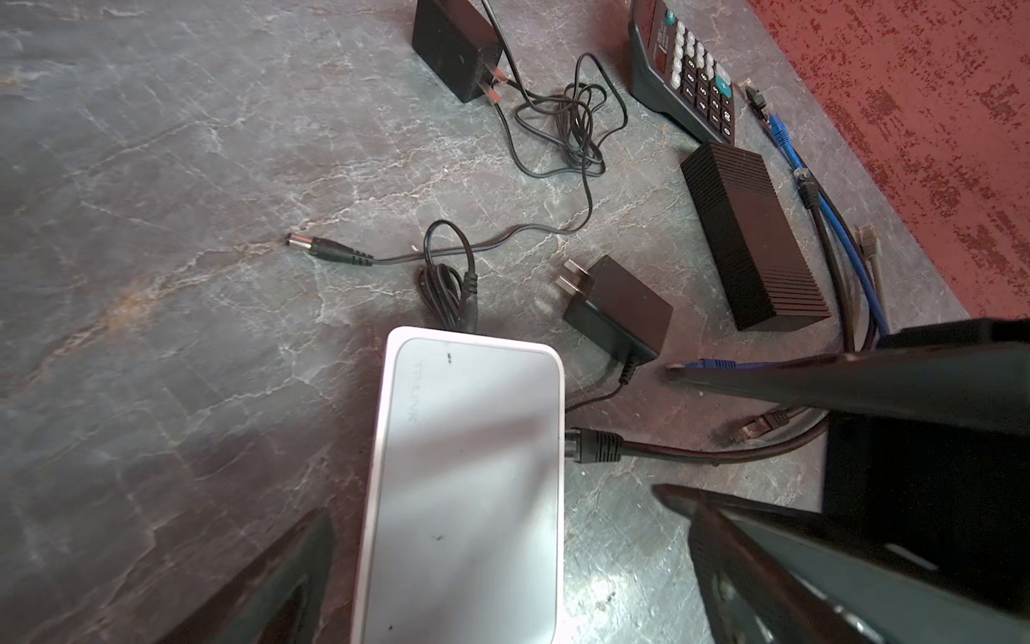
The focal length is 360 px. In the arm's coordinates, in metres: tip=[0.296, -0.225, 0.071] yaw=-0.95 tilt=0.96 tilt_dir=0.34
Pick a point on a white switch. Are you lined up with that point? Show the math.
White switch: at (468, 480)
Going straight down, the gripper lands at: (471, 523)
Offset right in the image ~ -0.003 m
Offset up in the image ~ 0.012 m
Image right, in the arm's axes = (cos(yaw), sin(yaw)) = (cos(-0.95), sin(-0.95)) = (0.582, -0.813)
Image up, in the arm's axes = (-sin(yaw), cos(yaw)) = (0.813, 0.582)
Move = offset right * image right + offset up * image up = -0.003 * (0.582, -0.813) + 0.012 * (0.813, 0.582) = (0.008, 0.009) m
Goal = tip + move = (0.296, -0.225) + (0.008, 0.009) = (0.304, -0.216) m
Length of the move = sqrt(0.008**2 + 0.009**2) = 0.012 m
Lined up (within 0.02 m)? 0.012 < 0.02, so yes
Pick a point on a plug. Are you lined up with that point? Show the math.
Plug: at (592, 446)
Going straight down, the gripper lands at: (471, 523)
Offset right in the image ~ 0.052 m
Offset up in the image ~ 0.025 m
Image right, in the arm's axes = (cos(yaw), sin(yaw)) = (cos(-0.95), sin(-0.95)) = (0.582, -0.813)
Image up, in the arm's axes = (-sin(yaw), cos(yaw)) = (0.813, 0.582)
Move = offset right * image right + offset up * image up = 0.052 * (0.582, -0.813) + 0.025 * (0.813, 0.582) = (0.051, -0.028) m
Goal = tip + move = (0.296, -0.225) + (0.051, -0.028) = (0.347, -0.253) m
Length of the move = sqrt(0.051**2 + (-0.028)**2) = 0.058 m
Lined up (within 0.02 m)? 0.058 >= 0.02, so no
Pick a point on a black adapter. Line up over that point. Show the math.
Black adapter: at (618, 312)
Going straight down, the gripper lands at: (471, 523)
Offset right in the image ~ 0.076 m
Offset up in the image ~ 0.087 m
Image right, in the arm's axes = (cos(yaw), sin(yaw)) = (cos(-0.95), sin(-0.95)) = (0.582, -0.813)
Image up, in the arm's axes = (-sin(yaw), cos(yaw)) = (0.813, 0.582)
Move = offset right * image right + offset up * image up = 0.076 * (0.582, -0.813) + 0.087 * (0.813, 0.582) = (0.115, -0.011) m
Goal = tip + move = (0.296, -0.225) + (0.115, -0.011) = (0.411, -0.236) m
Length of the move = sqrt(0.115**2 + (-0.011)**2) = 0.116 m
Lined up before the move (within 0.02 m)? 0.116 >= 0.02, so no
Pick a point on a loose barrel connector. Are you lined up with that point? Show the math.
Loose barrel connector: at (328, 251)
Going straight down, the gripper lands at: (471, 523)
Offset right in the image ~ -0.063 m
Offset up in the image ~ 0.101 m
Image right, in the arm's axes = (cos(yaw), sin(yaw)) = (cos(-0.95), sin(-0.95)) = (0.582, -0.813)
Image up, in the arm's axes = (-sin(yaw), cos(yaw)) = (0.813, 0.582)
Move = offset right * image right + offset up * image up = -0.063 * (0.582, -0.813) + 0.101 * (0.813, 0.582) = (0.045, 0.110) m
Goal = tip + move = (0.296, -0.225) + (0.045, 0.110) = (0.341, -0.115) m
Length of the move = sqrt(0.045**2 + 0.110**2) = 0.119 m
Lined up (within 0.02 m)? 0.119 >= 0.02, so no
